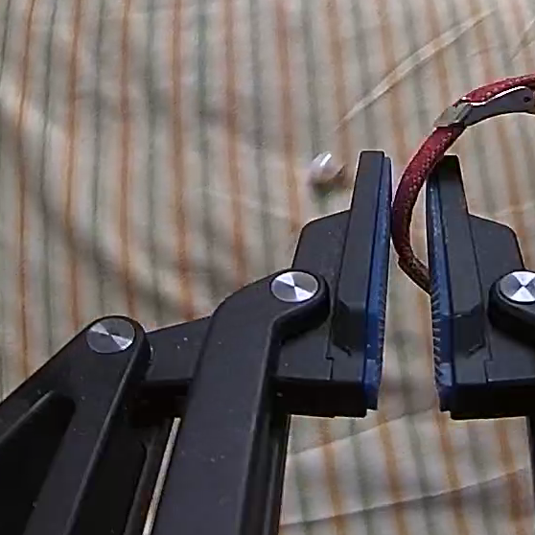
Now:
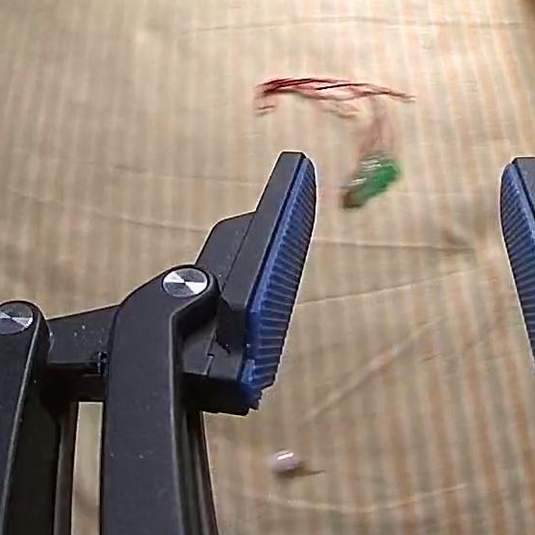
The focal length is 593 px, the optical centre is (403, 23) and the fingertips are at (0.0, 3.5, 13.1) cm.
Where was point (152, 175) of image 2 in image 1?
out of view
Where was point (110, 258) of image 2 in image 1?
out of view
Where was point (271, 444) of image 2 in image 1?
[310, 149]
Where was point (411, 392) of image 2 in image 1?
[467, 87]
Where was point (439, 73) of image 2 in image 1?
out of view
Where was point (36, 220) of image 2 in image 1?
out of view
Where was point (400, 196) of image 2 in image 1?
out of view
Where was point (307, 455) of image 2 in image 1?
[350, 162]
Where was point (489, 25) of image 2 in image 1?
out of view
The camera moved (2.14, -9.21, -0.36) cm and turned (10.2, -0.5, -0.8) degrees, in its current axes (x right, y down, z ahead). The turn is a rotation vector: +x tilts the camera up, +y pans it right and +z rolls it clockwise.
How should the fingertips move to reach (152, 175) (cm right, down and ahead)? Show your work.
In image 1: out of view, so can't triangulate
Estimated depth ≈ 24.0 cm
Right of the camera ≈ -11.1 cm
Down from the camera ≈ 6.8 cm
Offset = (right, down, depth) − fingertips = (-11.1, 6.8, 24.0) − (0.0, 3.5, 13.1) = (-11.1, 3.3, 10.9) cm
Is that point where the fingertips would close? no
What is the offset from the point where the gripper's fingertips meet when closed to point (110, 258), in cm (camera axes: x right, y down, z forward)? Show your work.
In image 1: out of view, so can't triangulate
Estimated depth ≈ 21.2 cm
Right of the camera ≈ -12.3 cm
Down from the camera ≈ 9.9 cm
Offset = (right, down, depth) − fingertips = (-12.3, 9.9, 21.2) − (0.0, 3.5, 13.1) = (-12.3, 6.4, 8.1) cm
Is that point where the fingertips would close? no
